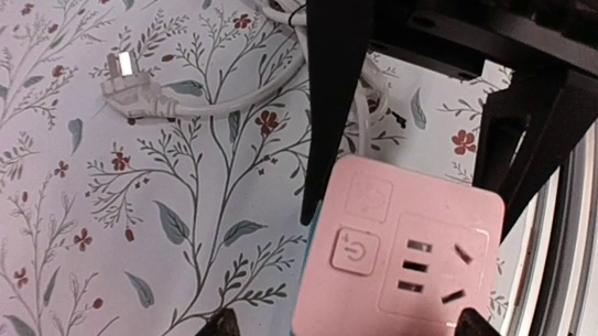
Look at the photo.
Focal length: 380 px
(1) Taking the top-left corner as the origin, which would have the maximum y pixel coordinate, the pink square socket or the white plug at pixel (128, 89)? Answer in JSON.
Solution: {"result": "the pink square socket"}
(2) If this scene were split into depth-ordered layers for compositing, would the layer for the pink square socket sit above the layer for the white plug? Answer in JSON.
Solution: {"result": "yes"}
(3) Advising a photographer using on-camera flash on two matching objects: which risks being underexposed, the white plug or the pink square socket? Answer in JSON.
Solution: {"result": "the white plug"}
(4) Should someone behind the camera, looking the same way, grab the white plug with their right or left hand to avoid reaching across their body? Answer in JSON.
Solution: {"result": "left"}
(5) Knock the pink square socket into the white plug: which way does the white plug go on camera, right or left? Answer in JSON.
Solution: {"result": "left"}
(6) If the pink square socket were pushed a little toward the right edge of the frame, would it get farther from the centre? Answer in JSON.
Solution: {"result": "yes"}
